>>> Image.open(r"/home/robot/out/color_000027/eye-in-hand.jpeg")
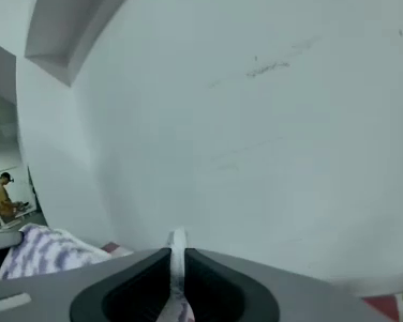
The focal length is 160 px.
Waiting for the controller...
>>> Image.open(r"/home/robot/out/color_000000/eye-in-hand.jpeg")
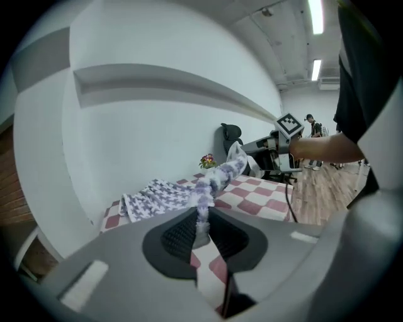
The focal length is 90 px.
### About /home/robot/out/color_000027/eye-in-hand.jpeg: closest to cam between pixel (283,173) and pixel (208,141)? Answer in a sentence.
Between pixel (283,173) and pixel (208,141), the lens is nearest to pixel (283,173).

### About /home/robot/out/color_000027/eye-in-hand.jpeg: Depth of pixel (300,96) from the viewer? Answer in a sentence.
In camera coordinates, pixel (300,96) has a depth of 16.8 cm.

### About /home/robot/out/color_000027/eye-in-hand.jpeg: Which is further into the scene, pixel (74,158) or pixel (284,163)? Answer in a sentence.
Of pixel (74,158) and pixel (284,163), the camera is farther from pixel (74,158).

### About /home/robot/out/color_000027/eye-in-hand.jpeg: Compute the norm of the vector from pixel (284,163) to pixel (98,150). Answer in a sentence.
The estimated distance from pixel (98,150) to pixel (284,163) is 46.2 cm.

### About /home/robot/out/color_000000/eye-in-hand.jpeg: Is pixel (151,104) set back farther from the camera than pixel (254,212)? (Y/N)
Y

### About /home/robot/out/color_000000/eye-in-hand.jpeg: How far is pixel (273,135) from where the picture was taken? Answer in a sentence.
The estimated depth of pixel (273,135) from the camera is 21.7 cm.

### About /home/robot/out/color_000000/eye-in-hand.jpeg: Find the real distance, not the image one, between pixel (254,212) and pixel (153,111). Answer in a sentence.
Taking depth into account, pixel (254,212) and pixel (153,111) are 76.3 cm apart.

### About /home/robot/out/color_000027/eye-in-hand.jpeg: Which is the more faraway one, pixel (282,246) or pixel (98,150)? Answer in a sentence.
Of pixel (282,246) and pixel (98,150), the one farther from the camera is pixel (98,150).

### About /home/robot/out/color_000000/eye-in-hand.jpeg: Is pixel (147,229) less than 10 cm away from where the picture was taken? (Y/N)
Y

